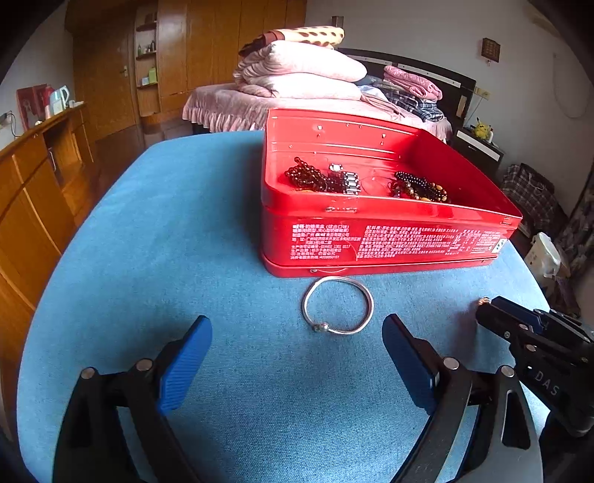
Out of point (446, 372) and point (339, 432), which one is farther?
point (339, 432)

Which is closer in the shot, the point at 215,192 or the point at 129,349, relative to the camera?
the point at 129,349

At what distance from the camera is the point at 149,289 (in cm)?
14.1

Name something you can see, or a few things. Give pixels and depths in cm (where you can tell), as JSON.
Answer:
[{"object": "wooden cabinet", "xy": [33, 178]}, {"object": "blue cloth table", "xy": [186, 260], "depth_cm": 16.3}, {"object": "open red tin box", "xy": [390, 238], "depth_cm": 13.9}, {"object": "metal link bracelet", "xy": [351, 182]}, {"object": "silver bangle", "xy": [337, 305]}]

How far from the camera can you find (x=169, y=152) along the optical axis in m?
0.308

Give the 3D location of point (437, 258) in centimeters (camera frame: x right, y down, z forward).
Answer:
(11.5, 0.4, 16.0)

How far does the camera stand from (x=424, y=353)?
0.071m

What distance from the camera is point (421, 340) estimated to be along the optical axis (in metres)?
0.079

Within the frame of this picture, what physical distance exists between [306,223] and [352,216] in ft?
0.087

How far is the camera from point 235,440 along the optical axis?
0.084 m

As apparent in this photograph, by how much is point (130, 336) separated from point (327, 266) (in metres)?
0.144

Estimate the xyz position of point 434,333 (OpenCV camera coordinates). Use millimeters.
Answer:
(98, 57, 133)

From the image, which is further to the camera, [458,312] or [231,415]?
[458,312]

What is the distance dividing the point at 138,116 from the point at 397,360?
388.0cm

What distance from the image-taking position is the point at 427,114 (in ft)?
4.041

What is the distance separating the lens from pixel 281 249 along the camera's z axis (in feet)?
0.457

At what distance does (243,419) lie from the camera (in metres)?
0.093

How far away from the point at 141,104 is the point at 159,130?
56.4cm
